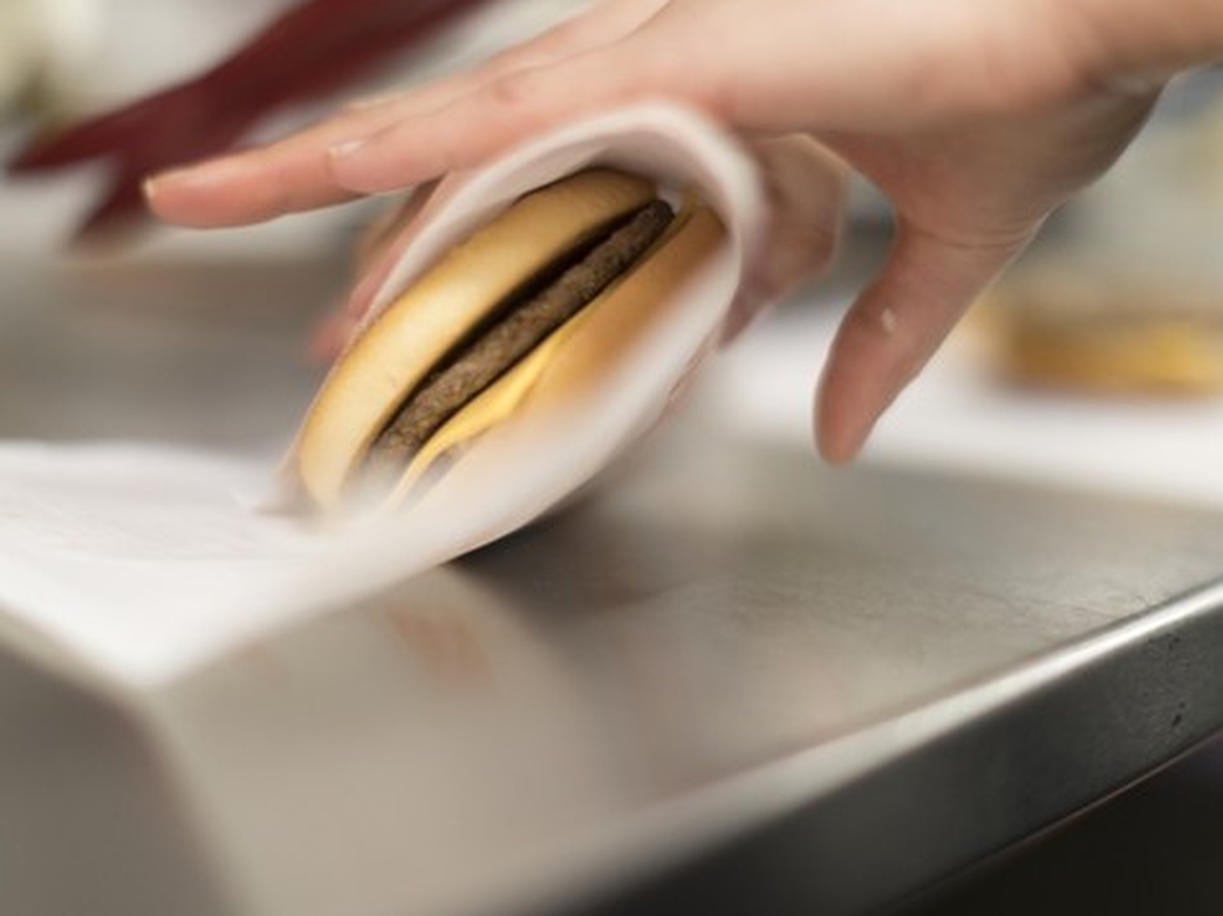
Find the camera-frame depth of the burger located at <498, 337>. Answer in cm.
44.8 cm
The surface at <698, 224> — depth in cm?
46.3 cm
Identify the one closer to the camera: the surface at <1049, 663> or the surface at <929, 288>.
the surface at <1049, 663>
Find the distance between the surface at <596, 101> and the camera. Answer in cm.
44.8 cm
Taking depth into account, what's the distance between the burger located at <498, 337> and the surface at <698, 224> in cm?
4.8 cm
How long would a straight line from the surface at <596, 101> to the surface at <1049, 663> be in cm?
13.6 cm
